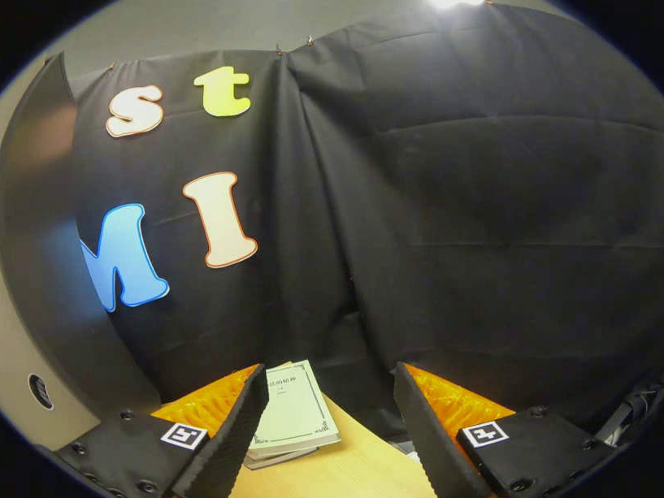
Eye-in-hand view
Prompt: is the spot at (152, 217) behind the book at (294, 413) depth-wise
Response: yes

